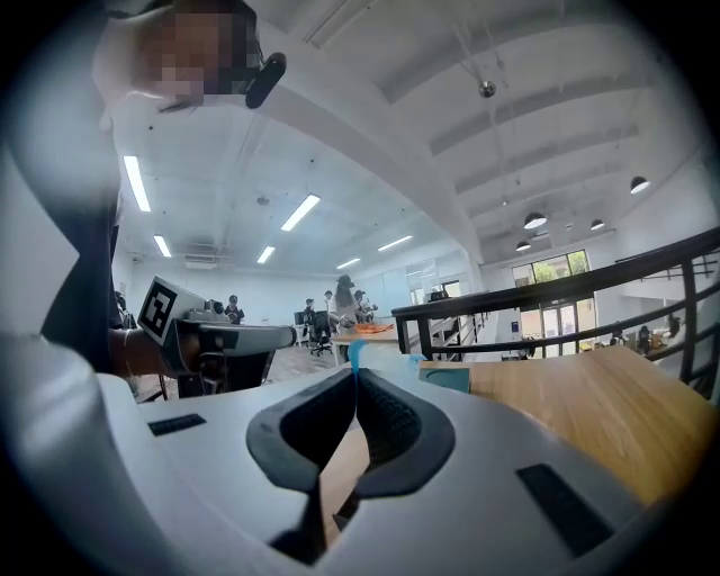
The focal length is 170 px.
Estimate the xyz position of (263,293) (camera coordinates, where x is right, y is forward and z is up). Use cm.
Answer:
(-336.8, 575.2, -25.8)

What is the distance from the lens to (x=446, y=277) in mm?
5601

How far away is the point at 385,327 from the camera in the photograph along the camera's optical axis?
6.623ft

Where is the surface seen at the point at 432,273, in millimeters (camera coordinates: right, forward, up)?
(2647, 5608, 419)

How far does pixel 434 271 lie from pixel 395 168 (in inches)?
191.80

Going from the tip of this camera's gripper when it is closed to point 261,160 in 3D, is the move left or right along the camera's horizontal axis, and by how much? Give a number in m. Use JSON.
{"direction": "left", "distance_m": 1.637}

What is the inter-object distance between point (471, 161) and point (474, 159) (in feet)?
0.241

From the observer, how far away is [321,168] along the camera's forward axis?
2868mm

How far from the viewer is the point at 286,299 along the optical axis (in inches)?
244.61

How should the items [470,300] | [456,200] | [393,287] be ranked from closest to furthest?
1. [470,300]
2. [456,200]
3. [393,287]

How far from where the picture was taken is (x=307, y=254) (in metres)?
6.811

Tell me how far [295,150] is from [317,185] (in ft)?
3.330

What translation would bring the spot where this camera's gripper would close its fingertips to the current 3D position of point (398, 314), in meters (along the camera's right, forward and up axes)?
(0.253, 0.854, -0.112)

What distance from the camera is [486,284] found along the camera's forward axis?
5.965 metres

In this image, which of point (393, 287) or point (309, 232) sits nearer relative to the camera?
point (309, 232)

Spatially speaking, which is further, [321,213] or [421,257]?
[421,257]

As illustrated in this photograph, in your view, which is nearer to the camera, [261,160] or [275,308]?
[261,160]

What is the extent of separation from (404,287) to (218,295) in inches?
254.53

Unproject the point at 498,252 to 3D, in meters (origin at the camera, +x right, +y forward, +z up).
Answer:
(5.692, 5.570, 1.336)

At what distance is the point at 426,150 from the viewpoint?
2604 millimetres

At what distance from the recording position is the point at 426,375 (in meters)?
0.426

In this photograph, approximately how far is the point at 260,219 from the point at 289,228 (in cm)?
151.9

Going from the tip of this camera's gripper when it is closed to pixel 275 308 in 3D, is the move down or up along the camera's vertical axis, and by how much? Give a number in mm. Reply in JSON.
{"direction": "down", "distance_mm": 786}

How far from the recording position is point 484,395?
0.340m

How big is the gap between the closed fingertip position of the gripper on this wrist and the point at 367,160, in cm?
154.3

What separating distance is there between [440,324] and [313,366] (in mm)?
3027

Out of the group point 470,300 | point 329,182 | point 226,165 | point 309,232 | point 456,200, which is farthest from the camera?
point 309,232
